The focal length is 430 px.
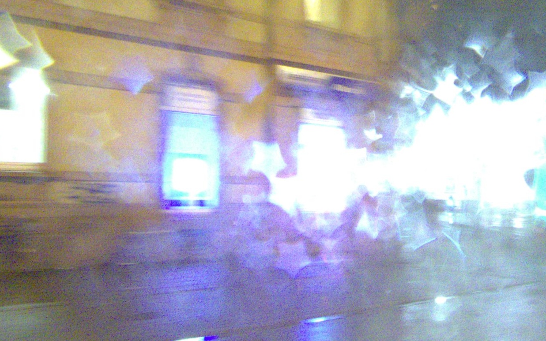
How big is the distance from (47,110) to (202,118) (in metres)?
3.17

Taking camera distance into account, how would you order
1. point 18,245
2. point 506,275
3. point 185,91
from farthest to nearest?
point 185,91
point 18,245
point 506,275

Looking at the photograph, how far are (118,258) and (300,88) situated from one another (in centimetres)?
555

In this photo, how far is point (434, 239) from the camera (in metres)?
12.4

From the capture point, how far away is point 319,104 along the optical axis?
37.7ft

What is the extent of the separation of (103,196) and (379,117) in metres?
7.99

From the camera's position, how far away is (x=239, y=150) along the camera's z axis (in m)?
10.5

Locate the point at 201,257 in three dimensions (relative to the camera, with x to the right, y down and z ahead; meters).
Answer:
(-1.54, 1.83, 9.73)

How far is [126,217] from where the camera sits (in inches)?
367

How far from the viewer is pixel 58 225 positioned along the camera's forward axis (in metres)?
8.83

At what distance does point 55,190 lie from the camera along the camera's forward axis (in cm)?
901

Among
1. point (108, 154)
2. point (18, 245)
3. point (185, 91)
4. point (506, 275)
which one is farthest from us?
point (185, 91)

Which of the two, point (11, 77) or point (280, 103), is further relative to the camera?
point (280, 103)

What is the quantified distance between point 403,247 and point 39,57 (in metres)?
8.84

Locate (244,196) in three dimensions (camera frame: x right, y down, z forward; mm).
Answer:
(-656, 593, 10471)

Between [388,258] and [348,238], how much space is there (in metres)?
2.03

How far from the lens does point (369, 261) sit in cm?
908

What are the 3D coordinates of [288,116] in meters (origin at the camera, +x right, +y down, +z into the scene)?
(0.41, -1.29, 10.82)

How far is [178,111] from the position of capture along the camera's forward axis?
34.6 feet

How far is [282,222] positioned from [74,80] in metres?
5.17

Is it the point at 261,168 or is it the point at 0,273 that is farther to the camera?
the point at 261,168

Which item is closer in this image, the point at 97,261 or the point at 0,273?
the point at 0,273

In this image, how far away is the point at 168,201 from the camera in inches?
399
